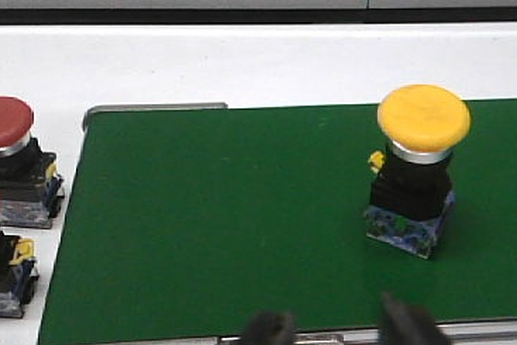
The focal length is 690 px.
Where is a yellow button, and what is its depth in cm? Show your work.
Position in the image: (424, 118)
Edge pixels: (378, 118), (469, 118)
Apparent size = 469 − 378 = 91 px
True size ≈ 3.7 cm
Distance = focal length × true size ÷ apparent size = 690 × 3.7 ÷ 91 = 28.1 cm
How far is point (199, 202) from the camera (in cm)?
34.6
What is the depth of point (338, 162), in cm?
36.7
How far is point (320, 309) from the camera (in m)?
0.303
